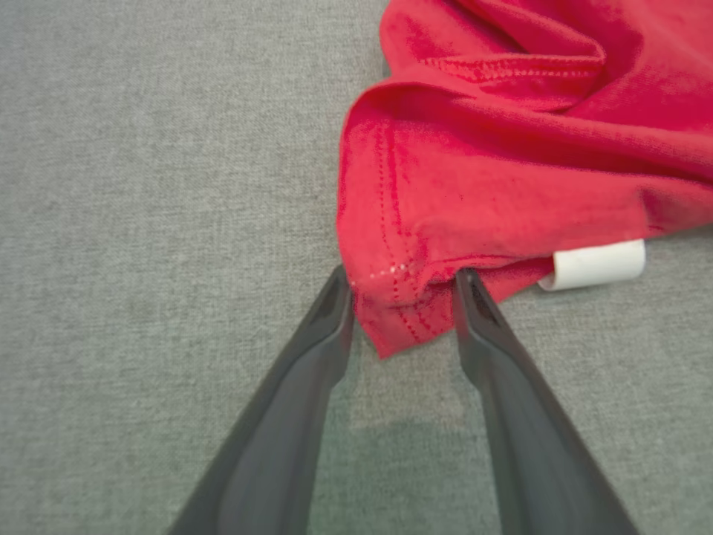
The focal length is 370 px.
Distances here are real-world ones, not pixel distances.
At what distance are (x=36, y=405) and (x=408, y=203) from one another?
12.1cm

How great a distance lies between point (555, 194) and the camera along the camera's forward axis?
98 mm

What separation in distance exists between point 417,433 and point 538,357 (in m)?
0.042

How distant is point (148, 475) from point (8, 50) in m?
0.197

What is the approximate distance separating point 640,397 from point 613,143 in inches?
2.99

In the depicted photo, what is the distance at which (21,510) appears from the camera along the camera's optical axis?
0.100 meters

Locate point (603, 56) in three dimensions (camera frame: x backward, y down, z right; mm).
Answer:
(-107, -70, 81)

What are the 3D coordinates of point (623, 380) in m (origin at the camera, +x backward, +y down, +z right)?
(-0.100, 0.034, 0.080)

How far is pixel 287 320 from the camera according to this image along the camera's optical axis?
0.111 m

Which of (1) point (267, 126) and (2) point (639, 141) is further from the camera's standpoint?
(1) point (267, 126)

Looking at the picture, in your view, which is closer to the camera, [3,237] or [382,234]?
[382,234]

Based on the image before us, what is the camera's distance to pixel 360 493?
97 mm

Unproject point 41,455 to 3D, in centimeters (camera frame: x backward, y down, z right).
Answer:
(-10.4, 5.2, -8.6)

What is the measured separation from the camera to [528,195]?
10.0cm

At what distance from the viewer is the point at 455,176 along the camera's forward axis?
108 mm

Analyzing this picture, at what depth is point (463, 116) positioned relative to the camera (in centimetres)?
10.9

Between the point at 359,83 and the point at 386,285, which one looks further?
the point at 359,83

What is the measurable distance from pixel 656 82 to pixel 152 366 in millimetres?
178

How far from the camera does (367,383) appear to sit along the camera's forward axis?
10.5 centimetres

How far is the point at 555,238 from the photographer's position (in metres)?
0.096

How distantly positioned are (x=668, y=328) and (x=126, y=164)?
0.625 feet
